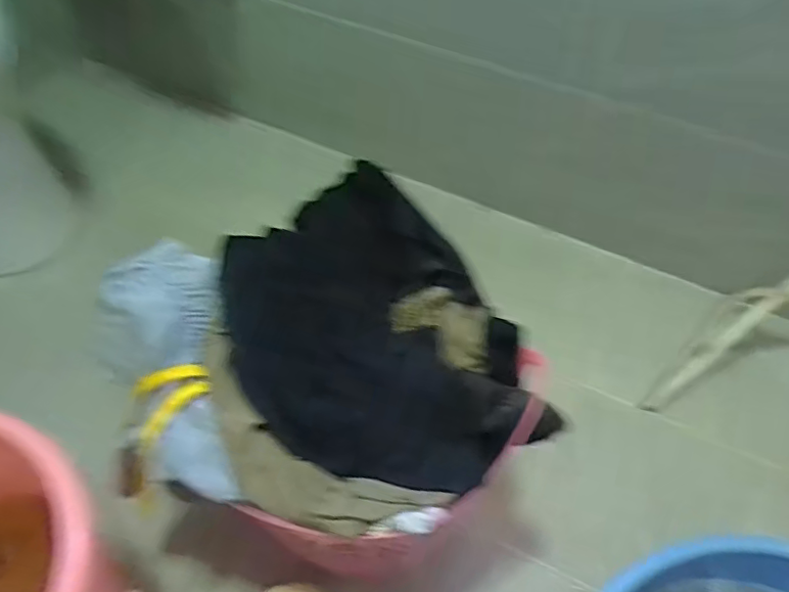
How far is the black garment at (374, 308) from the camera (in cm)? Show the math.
Opposite edges: (267, 230), (471, 489)
Actual size: about 34.6 cm
Apparent size = sqrt((471 - 267)^2 + (489 - 230)^2) = 330 px
Focal length: about 600 px
Distance from the camera = focal length * actual size / apparent size = 600 * 34.6 / 330 = 62.9 cm
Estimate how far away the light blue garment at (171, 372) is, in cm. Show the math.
Opposite edges: (166, 239), (191, 493)
Actual size: about 23.8 cm
Apparent size = sqrt((191 - 166)^2 + (493 - 239)^2) = 255 px
Distance from the camera = focal length * actual size / apparent size = 600 * 23.8 / 255 = 56.0 cm
